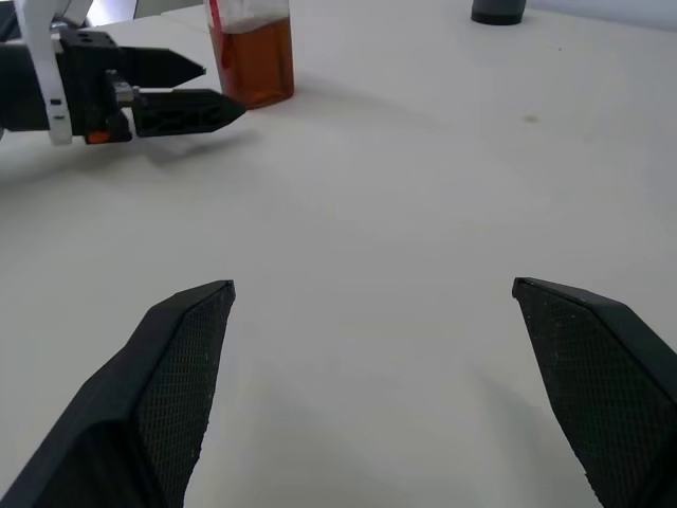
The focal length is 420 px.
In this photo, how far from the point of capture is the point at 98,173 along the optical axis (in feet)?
0.862

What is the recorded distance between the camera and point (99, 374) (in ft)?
0.203

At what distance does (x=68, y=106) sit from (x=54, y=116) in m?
0.010

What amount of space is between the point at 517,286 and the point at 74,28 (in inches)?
12.26

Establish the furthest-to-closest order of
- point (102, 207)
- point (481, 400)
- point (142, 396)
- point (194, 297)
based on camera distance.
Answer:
point (102, 207)
point (481, 400)
point (194, 297)
point (142, 396)

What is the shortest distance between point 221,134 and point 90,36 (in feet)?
0.320

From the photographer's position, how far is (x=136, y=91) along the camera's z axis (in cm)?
24.6

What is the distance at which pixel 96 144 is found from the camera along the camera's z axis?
29.5cm

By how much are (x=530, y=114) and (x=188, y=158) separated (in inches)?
9.99

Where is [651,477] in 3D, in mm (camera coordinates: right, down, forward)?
(47, 33, 61)

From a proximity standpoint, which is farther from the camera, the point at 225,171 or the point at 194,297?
the point at 225,171

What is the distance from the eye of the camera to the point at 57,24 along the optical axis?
0.252m

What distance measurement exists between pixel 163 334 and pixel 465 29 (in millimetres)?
557

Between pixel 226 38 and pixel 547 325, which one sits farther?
pixel 226 38

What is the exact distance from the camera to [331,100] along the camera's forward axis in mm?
347

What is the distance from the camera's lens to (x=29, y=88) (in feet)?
0.770

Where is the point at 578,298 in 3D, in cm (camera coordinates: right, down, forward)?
(4.7, 0.8, 7.9)

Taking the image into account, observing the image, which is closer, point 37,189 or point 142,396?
point 142,396

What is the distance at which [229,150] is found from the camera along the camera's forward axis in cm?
28.3

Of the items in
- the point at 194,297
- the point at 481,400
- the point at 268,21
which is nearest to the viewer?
the point at 194,297

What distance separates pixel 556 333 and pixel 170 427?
0.075m

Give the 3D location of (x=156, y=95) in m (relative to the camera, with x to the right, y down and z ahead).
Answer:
(-0.109, -0.098, 0.252)

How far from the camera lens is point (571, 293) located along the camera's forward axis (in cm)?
8.4
